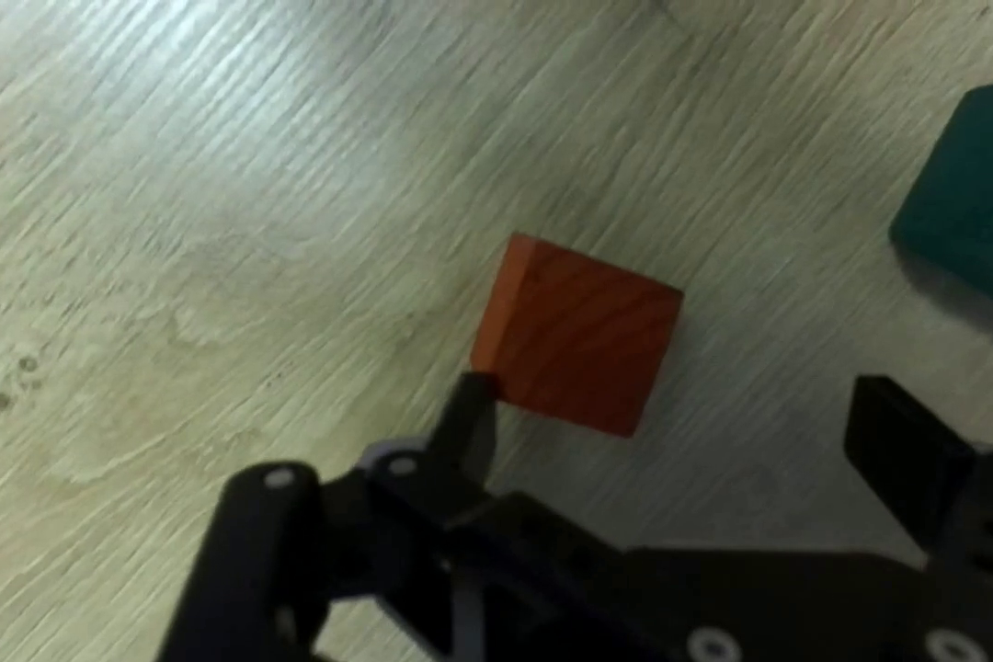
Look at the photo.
The real-world width of the orange block is close to 4.5 centimetres.
